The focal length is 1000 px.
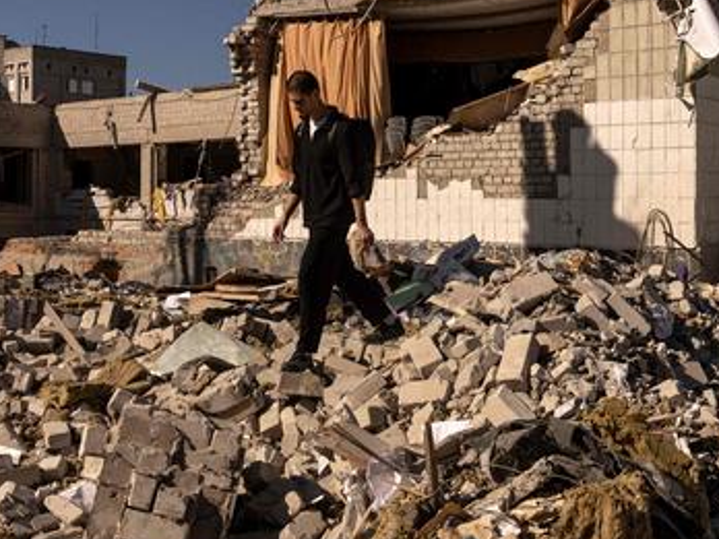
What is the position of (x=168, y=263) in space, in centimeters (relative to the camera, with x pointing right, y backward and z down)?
(-257, -1353, -9)

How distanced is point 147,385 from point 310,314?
1.02 m

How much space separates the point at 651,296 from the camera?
6419mm

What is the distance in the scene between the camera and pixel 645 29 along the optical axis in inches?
367

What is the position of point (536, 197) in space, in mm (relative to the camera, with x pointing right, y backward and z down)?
(1806, -10145, -739)

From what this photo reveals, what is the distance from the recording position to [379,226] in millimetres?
11287

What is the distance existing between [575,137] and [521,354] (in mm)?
5112

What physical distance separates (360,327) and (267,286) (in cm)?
117

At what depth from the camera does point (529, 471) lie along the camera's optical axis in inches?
156

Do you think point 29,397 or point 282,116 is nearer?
point 29,397

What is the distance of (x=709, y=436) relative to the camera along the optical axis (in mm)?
4810

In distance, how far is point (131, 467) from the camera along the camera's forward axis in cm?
430

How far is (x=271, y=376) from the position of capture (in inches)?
223

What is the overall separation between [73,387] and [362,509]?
83.3 inches

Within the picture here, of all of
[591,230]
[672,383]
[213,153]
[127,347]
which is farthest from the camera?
[213,153]

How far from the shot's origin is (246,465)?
15.5 feet

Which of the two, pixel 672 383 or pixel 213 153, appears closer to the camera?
pixel 672 383

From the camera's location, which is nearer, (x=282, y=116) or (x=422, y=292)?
(x=422, y=292)

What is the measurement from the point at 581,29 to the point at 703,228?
2.49 m

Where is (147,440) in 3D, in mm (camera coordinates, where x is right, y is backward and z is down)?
(-940, -4492, 761)

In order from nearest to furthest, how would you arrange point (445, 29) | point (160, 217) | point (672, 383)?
point (672, 383) < point (445, 29) < point (160, 217)

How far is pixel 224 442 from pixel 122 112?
1968cm

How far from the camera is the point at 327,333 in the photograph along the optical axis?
6.46 meters
